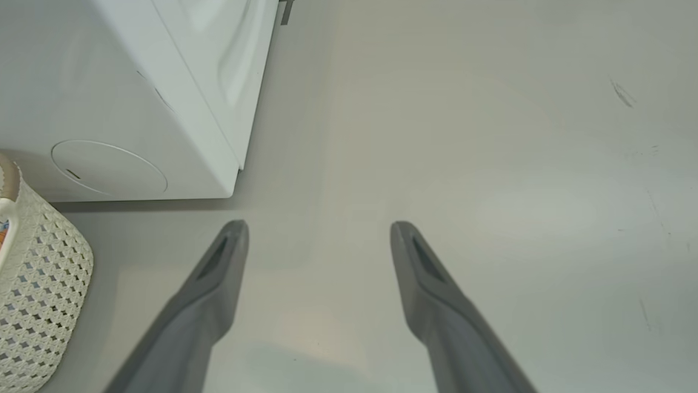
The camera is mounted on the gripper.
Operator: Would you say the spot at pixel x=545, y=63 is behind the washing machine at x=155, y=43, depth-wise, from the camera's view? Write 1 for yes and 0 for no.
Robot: 1
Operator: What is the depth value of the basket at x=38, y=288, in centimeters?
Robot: Maybe 29.2 cm.
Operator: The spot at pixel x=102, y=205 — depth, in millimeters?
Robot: 457 mm, roughly.
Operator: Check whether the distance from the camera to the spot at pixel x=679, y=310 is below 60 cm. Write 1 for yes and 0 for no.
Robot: 1
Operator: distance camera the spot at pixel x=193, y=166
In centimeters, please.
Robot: 35.4 cm or so.
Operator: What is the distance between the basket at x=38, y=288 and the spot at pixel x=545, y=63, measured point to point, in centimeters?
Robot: Roughly 64.9 cm in a straight line.
